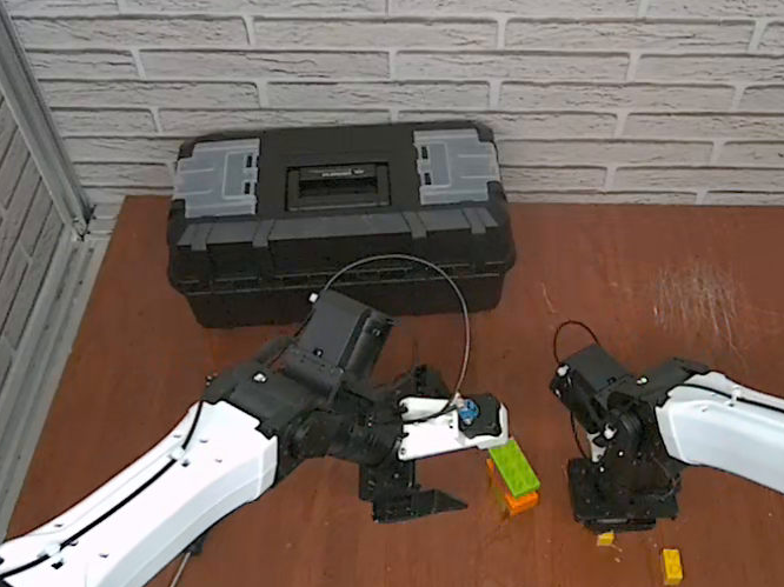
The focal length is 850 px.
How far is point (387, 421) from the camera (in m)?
0.709
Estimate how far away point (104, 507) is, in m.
0.490
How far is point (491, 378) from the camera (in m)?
1.052
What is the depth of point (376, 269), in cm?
101.2
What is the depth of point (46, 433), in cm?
100.3
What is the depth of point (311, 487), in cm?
95.9
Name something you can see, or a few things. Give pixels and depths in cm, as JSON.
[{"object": "black plastic toolbox", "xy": [376, 218], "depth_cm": 98.3}]
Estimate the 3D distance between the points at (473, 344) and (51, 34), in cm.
64.7
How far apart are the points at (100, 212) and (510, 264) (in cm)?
63.1
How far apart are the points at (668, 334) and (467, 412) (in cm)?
51.0
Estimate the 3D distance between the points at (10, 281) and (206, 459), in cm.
69.8
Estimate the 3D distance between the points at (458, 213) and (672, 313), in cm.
33.8
